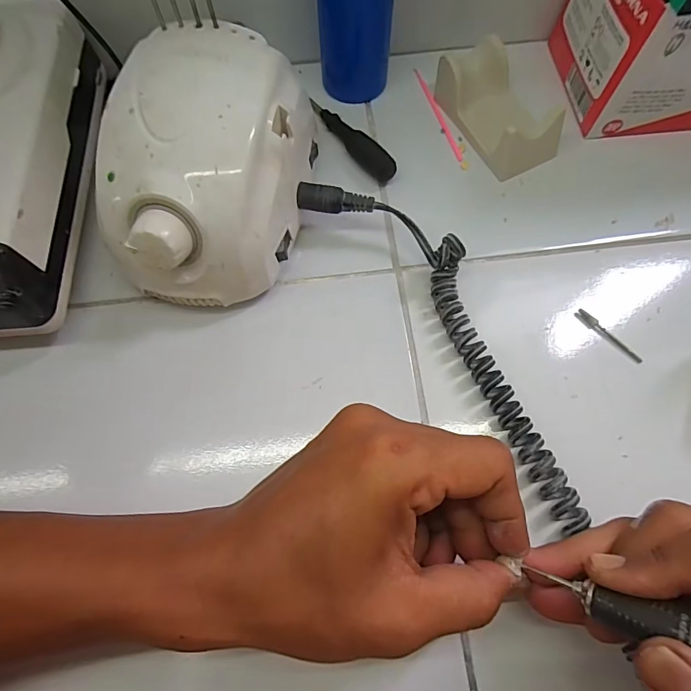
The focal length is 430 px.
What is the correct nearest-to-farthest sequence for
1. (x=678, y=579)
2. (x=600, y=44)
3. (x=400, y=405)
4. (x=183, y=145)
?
1. (x=678, y=579)
2. (x=183, y=145)
3. (x=400, y=405)
4. (x=600, y=44)

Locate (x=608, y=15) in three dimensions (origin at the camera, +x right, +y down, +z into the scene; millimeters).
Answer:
(161, -203, 262)

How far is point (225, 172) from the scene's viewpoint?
212 millimetres

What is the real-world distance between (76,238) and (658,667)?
33.8cm

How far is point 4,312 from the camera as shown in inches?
8.64

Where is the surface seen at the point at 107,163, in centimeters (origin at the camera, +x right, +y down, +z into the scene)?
(-12.1, -9.3, 21.7)

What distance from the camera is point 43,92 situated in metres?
0.242

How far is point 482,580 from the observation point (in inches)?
6.77

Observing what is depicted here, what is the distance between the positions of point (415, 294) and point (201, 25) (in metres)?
0.193

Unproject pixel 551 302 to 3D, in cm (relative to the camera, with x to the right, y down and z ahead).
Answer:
(12.7, -2.6, 26.3)

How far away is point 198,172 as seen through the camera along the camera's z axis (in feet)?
0.692

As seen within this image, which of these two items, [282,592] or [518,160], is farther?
[518,160]

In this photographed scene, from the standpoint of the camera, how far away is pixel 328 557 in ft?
0.493

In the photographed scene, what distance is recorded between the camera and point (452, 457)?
159mm

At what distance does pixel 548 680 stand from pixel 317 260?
24.9 centimetres

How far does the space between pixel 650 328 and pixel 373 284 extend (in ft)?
0.548

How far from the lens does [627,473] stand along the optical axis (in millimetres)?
225

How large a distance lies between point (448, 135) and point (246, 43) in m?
0.150

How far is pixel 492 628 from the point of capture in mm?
203

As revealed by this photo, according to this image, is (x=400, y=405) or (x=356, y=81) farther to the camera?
(x=356, y=81)

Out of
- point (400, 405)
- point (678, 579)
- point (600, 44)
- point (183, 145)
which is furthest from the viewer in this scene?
point (600, 44)

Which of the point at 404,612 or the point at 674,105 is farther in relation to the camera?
the point at 674,105

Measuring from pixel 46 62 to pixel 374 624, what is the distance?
338mm
